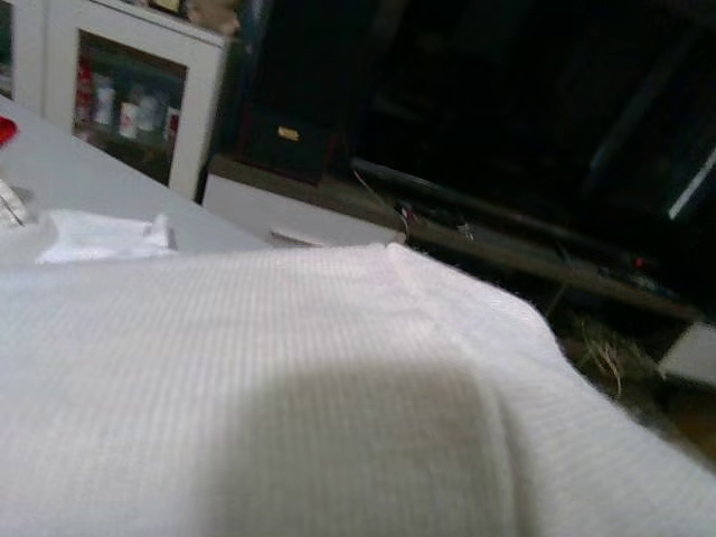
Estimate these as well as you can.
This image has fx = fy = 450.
Question: From where this photo was taken, how far away is the spot at (537, 402), in inches? Answer in JSON.
Answer: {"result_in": 3.6}

Question: between the spot at (72, 162) and the spot at (556, 267) which is further from camera
Answer in JSON.
Answer: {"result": "spot at (556, 267)"}

Question: quick q: the spot at (300, 517) farther from cam than the spot at (256, 120)? Answer in JSON.
Answer: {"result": false}

